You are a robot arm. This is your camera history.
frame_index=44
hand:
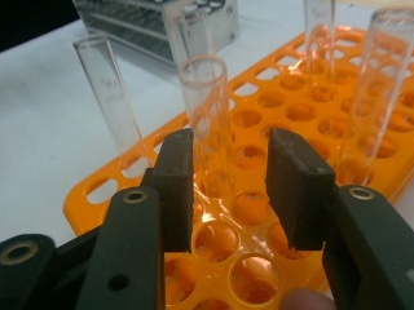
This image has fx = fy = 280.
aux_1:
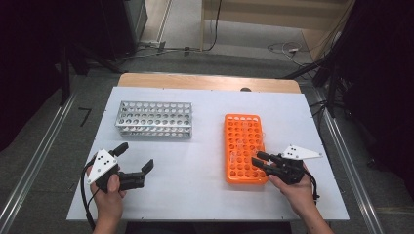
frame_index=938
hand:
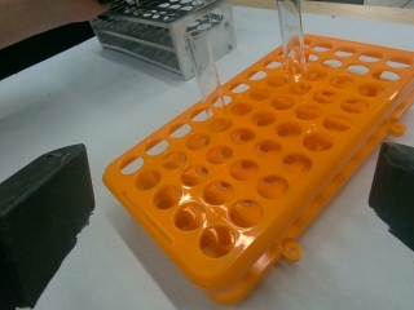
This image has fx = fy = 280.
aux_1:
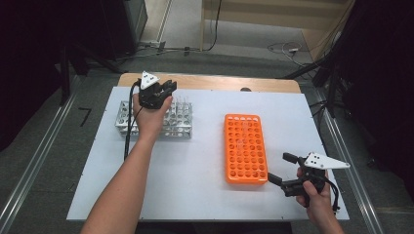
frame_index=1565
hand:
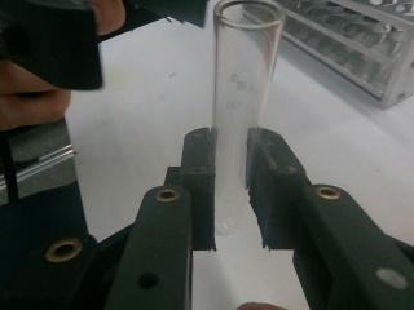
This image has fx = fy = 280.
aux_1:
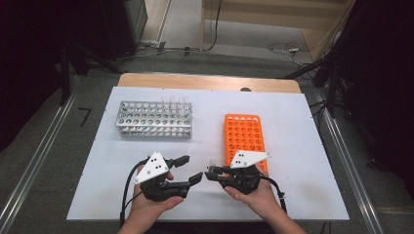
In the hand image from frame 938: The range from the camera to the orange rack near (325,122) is 0.191 meters.
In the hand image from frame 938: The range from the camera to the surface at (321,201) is 0.182 meters.
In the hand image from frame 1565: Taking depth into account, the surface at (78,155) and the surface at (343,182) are 0.237 meters apart.
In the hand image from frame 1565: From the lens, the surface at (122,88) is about 0.332 meters away.
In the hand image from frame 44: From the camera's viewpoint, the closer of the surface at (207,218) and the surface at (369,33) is the surface at (369,33).
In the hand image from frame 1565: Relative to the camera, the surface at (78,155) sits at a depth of 0.276 meters.
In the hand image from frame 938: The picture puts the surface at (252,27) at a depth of 0.443 meters.
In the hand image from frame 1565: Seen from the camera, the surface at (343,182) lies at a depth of 0.202 meters.
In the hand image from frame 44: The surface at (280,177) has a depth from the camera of 0.090 meters.
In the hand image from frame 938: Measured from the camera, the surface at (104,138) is 0.316 meters away.
